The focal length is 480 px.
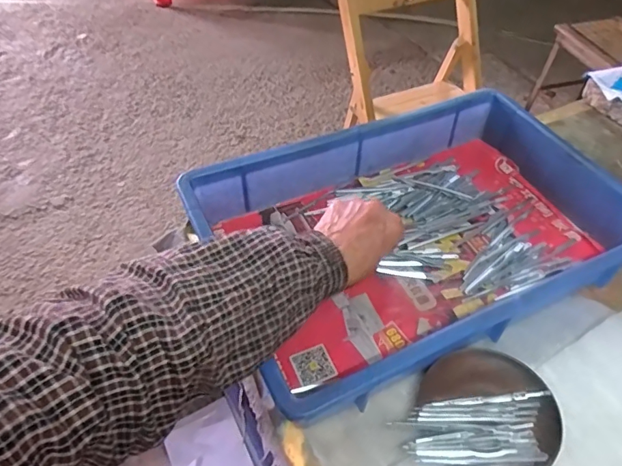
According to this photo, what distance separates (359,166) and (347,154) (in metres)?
0.035

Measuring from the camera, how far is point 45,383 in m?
0.252

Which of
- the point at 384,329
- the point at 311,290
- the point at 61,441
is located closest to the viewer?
the point at 61,441

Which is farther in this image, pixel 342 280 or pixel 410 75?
pixel 410 75

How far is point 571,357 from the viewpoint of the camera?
1.404 feet

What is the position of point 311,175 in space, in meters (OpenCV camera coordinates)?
(0.000, -0.068, 0.563)

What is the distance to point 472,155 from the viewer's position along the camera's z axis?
2.104 ft

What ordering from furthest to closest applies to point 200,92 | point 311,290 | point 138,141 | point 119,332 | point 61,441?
point 200,92, point 138,141, point 311,290, point 119,332, point 61,441

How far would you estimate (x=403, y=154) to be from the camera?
623 millimetres

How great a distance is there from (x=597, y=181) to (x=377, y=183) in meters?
0.248

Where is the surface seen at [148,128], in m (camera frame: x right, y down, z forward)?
(-0.482, -0.311, 1.464)

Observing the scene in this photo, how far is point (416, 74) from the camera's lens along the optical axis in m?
1.740

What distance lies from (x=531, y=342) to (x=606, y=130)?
42.4 cm

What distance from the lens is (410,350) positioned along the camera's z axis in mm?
376

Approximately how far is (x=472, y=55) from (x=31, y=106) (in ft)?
4.080

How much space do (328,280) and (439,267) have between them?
0.183 m

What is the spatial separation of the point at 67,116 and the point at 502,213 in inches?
52.85

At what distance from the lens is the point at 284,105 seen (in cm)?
158.7

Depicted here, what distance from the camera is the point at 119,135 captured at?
4.733 feet

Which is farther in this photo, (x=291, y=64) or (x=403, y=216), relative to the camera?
(x=291, y=64)

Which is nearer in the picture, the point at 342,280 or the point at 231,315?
the point at 231,315

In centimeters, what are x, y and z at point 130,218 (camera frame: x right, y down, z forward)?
(-46.1, -3.7, 126.5)

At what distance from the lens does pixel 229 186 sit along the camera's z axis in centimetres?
54.3
